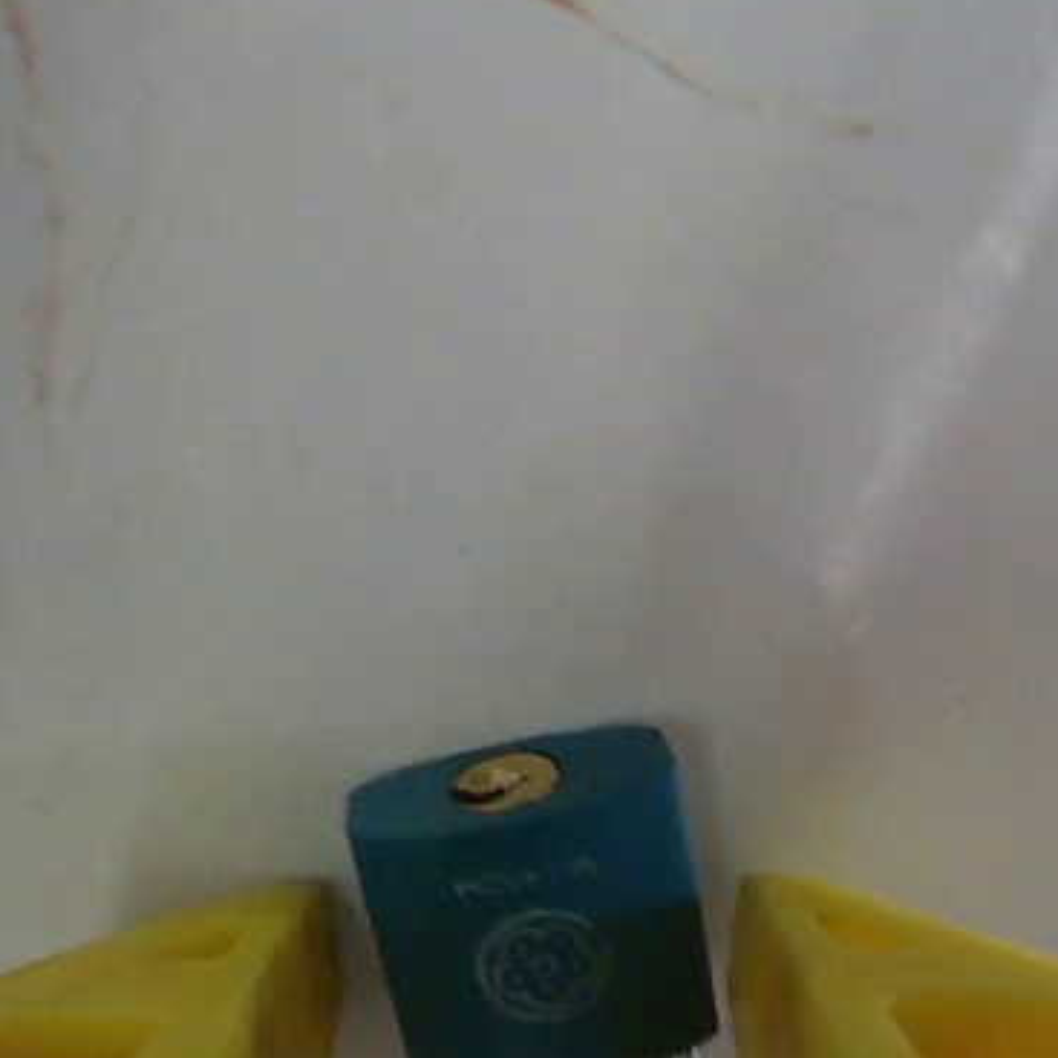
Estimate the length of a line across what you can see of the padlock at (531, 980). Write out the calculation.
Actual span ≈ 2.4 cm
Edge pixels: (395, 1008), (705, 945)
Span in the image = √((705 - 395)² + (1008 - 945)²) = 316 px
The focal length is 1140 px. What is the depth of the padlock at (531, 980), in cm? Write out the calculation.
Distance = focal length · actual span / span in the image = 1140 · 2.4 / 316 = 8.7 cm
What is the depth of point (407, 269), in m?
0.08
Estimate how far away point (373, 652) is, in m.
0.09
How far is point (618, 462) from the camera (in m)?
0.08
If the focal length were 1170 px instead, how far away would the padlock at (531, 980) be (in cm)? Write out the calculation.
Distance = focal length · actual span / span in the image = 1170 · 2.4 / 316 = 8.9 cm
